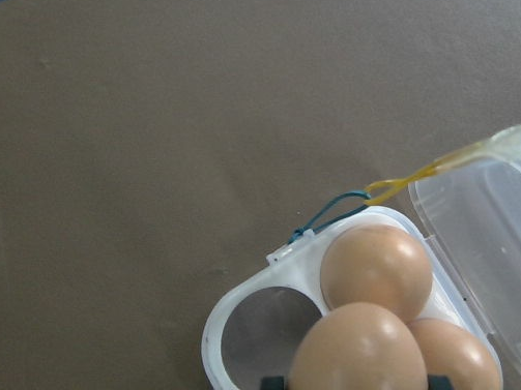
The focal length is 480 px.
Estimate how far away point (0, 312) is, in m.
0.197
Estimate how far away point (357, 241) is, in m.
0.191
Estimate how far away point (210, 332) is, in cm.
20.0
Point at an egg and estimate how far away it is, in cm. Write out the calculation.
Pixel: (358, 348)
Edges: (298, 346), (417, 346)
Apparent span = 417 - 298 = 119 px
Actual span ≈ 3.8 cm
Distance from the camera = focal length · actual span / apparent span = 480 · 3.8 / 119 = 15.3 cm
